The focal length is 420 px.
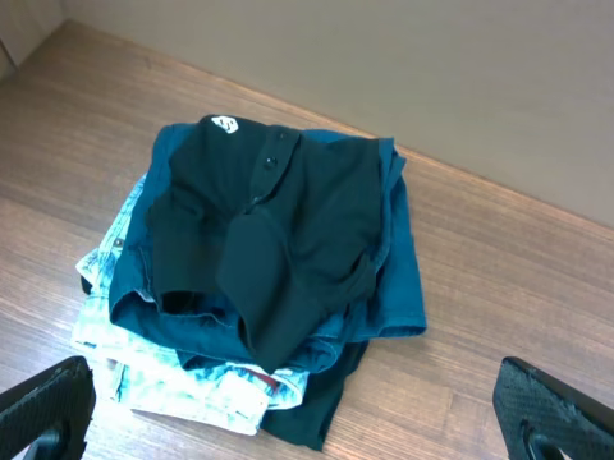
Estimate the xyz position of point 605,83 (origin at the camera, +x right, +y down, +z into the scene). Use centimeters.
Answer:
(27.9, -13.7, 39.0)

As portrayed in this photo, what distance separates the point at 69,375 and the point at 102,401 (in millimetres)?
343

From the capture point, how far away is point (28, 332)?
1.271 feet

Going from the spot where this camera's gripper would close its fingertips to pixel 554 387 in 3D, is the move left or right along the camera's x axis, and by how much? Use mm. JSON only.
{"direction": "right", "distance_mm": 49}

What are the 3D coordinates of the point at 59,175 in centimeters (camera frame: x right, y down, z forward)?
(-28.4, -6.2, 46.7)

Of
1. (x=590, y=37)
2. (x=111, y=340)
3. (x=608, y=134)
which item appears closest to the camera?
(x=111, y=340)

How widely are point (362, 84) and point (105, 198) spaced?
327mm

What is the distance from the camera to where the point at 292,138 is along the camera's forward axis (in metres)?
0.370

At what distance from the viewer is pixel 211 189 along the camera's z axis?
350 mm

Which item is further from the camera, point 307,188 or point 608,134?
point 608,134

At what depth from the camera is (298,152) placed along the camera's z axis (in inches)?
14.22

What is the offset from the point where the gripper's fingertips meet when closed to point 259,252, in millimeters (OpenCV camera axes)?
(-31, -18, 203)

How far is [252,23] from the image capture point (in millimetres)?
478

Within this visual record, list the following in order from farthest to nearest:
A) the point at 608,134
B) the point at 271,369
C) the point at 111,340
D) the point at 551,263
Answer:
the point at 551,263 → the point at 608,134 → the point at 111,340 → the point at 271,369

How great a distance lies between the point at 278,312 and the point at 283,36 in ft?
1.084

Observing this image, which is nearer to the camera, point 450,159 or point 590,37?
point 590,37

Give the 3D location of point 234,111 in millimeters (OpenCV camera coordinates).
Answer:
(-96, -156, 547)

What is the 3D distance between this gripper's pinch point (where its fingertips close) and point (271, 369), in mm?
222

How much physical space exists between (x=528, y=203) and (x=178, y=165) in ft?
1.462

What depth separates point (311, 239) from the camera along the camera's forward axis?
12.85 inches

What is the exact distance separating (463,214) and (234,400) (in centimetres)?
35.5

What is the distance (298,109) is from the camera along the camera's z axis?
564 millimetres

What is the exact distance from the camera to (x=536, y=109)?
0.439 metres

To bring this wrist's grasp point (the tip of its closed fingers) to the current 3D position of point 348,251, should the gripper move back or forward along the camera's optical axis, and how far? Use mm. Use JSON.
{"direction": "forward", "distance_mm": 233}

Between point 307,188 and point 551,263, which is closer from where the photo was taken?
point 307,188

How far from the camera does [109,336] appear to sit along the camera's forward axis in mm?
329

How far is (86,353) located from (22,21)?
0.432 m
